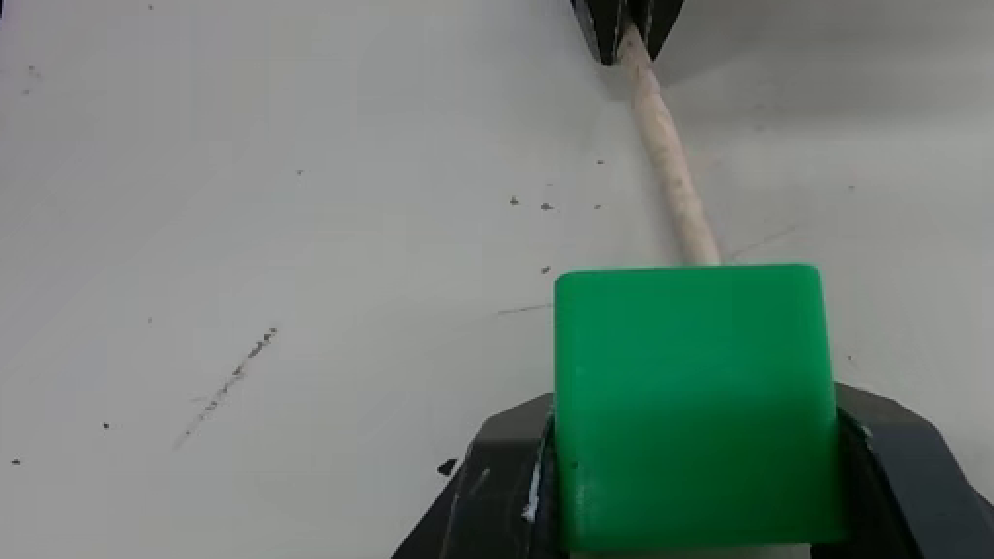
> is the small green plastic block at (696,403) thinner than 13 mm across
No
